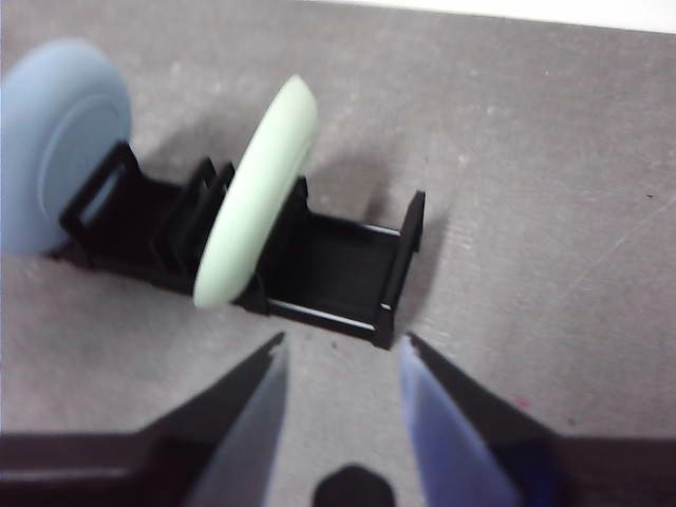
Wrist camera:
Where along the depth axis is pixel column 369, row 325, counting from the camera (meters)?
Roughly 0.402 m from the viewpoint.
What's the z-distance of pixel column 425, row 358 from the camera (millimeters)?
Close to 111 mm.
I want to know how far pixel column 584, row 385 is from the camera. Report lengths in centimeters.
Its depth is about 38.2 cm.
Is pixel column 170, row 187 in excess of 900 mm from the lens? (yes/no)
No.
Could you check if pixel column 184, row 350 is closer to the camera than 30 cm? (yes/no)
No.
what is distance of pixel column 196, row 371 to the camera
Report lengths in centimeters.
Roughly 41.3 cm from the viewpoint.
